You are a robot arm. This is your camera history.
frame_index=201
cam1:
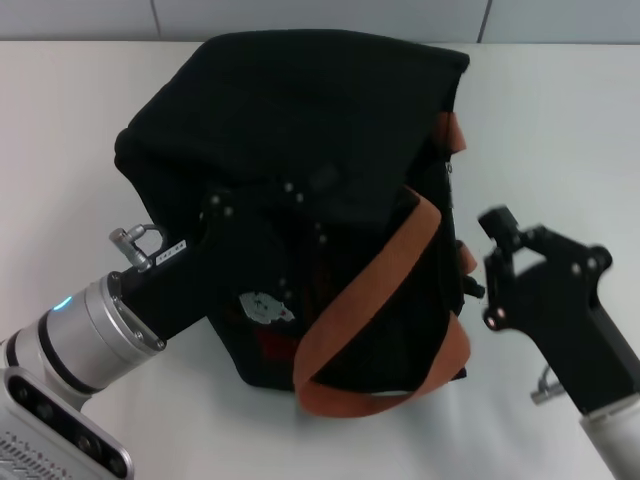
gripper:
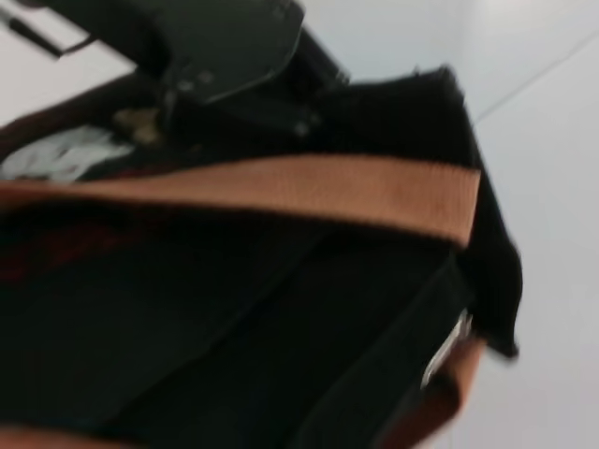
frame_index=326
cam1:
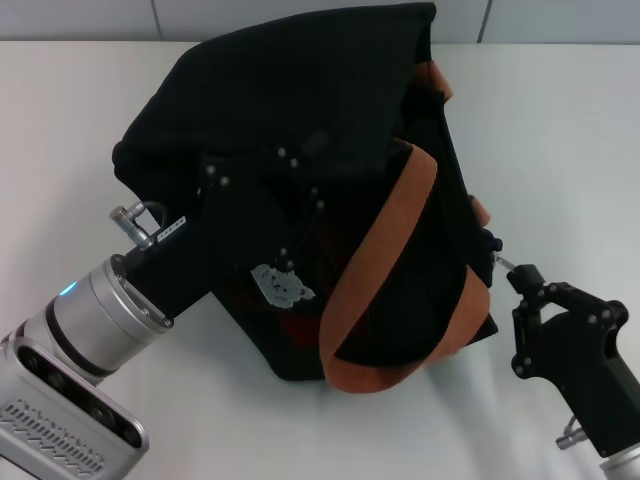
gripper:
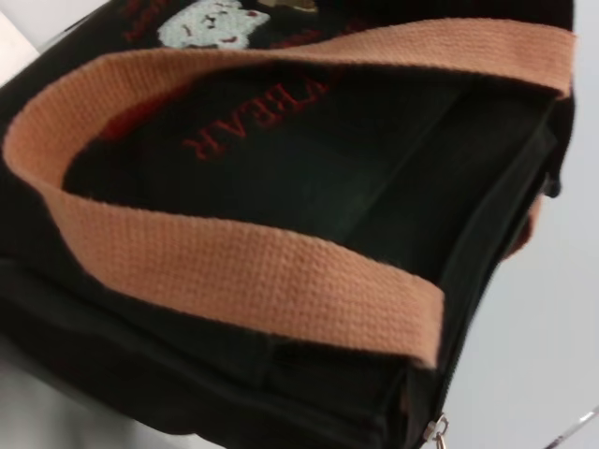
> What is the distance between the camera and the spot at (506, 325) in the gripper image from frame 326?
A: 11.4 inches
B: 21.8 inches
B
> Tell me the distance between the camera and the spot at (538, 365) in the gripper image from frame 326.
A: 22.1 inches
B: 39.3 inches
A
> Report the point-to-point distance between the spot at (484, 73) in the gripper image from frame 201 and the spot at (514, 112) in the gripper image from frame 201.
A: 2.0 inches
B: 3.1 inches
B
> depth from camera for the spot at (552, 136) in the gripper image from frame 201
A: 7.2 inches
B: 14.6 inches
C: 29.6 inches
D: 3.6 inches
C
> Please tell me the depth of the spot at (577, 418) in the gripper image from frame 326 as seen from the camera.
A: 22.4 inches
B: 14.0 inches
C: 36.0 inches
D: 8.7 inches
A
